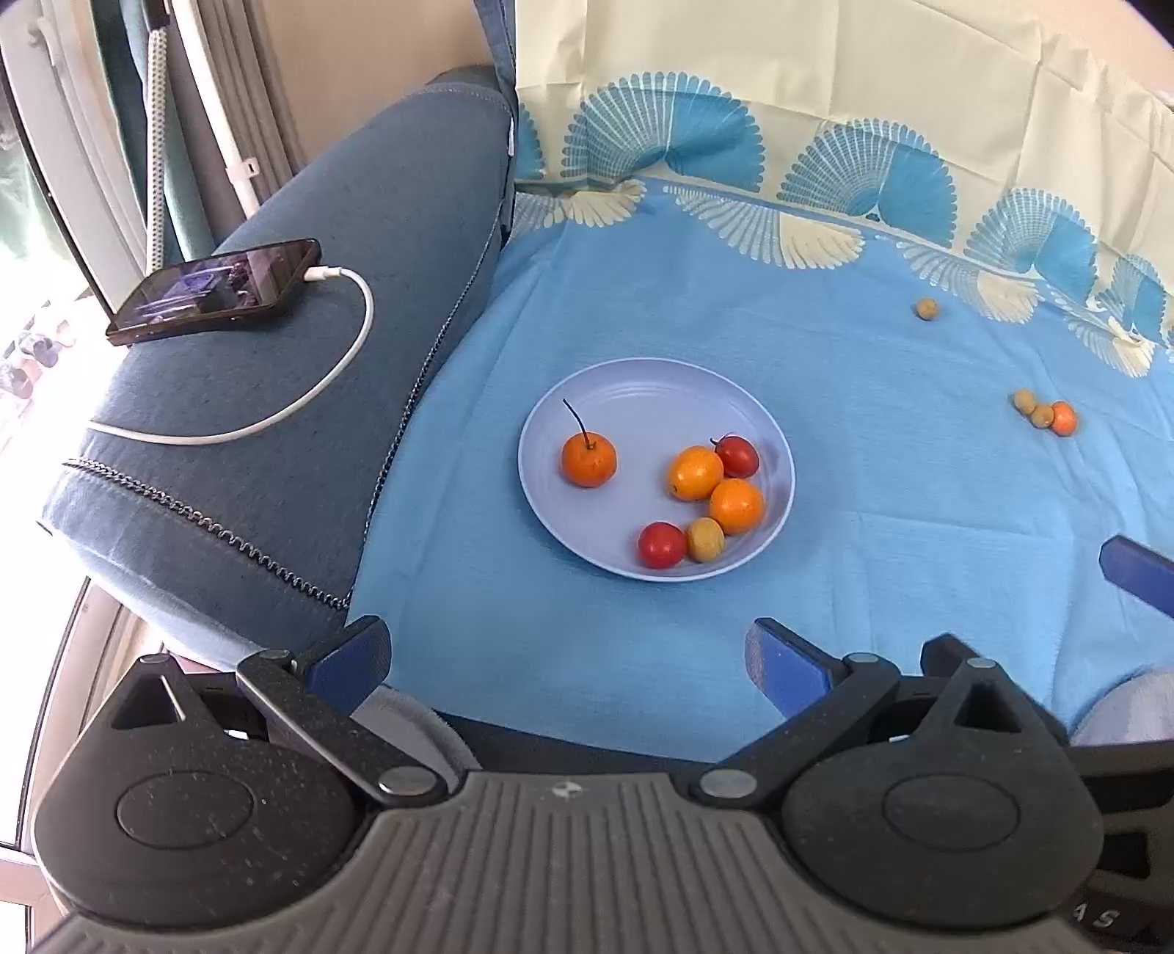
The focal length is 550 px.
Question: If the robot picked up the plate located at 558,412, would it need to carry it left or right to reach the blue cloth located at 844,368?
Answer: Right.

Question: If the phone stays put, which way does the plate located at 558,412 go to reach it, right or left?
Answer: Left.

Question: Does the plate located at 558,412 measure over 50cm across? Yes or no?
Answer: No.

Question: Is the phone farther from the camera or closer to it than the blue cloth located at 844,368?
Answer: Closer.

